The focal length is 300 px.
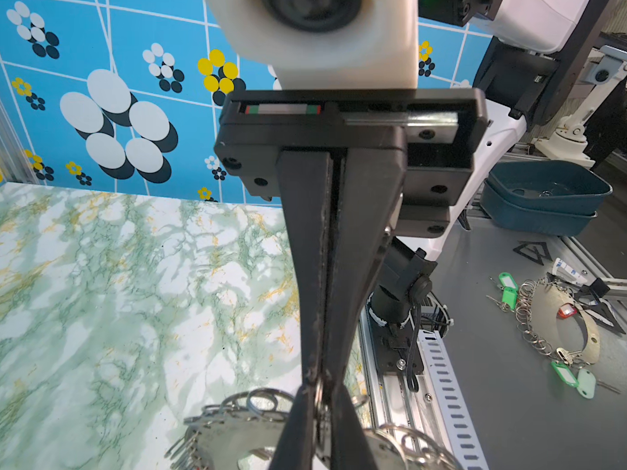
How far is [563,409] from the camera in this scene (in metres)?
0.428

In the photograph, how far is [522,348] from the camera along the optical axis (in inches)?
19.40

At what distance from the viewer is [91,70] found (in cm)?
56.8

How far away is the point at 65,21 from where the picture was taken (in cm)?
52.0

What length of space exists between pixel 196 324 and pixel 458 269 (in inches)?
19.50

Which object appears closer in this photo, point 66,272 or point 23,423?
point 23,423

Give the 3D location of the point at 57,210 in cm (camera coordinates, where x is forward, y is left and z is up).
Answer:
(59.4, 49.4, 4.5)

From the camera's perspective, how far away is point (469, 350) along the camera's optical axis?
1.577 ft

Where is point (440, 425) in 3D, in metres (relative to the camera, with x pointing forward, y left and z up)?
(0.394, -0.164, -0.229)

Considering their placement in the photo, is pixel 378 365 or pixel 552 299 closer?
pixel 378 365

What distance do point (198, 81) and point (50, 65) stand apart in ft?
0.878

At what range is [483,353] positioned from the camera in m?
0.480

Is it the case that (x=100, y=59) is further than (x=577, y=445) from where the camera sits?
Yes

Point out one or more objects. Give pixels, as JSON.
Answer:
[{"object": "keyring", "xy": [224, 447]}]

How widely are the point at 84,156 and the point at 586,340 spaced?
1.043 metres

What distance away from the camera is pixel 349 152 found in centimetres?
10.1

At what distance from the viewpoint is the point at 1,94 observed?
59.0cm

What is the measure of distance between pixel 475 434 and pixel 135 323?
0.483 metres
